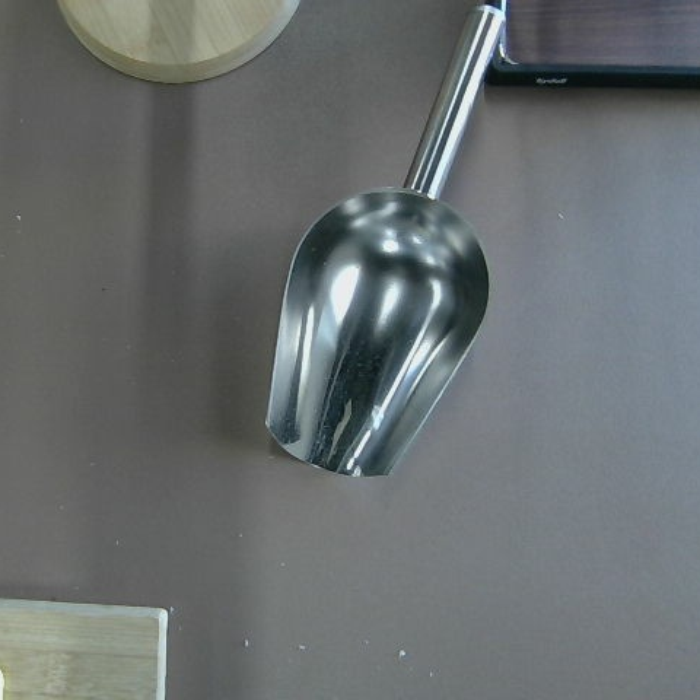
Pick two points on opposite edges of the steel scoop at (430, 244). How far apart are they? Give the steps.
Actual size ≈ 7.7 cm
Edge pixels: (344, 201), (488, 273)
Apparent size = √((488 − 344)² + (273 − 201)²) = 161 px
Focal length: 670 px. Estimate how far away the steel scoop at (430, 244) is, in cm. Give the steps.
Depth = focal length × actual size ÷ apparent size = 670 × 7.7 ÷ 161 = 32.0 cm
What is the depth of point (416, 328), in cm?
34.0
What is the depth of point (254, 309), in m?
0.374
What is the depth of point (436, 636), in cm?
35.1
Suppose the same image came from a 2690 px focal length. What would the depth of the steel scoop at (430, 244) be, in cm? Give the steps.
Depth = focal length × actual size ÷ apparent size = 2690 × 7.7 ÷ 161 = 128.7 cm
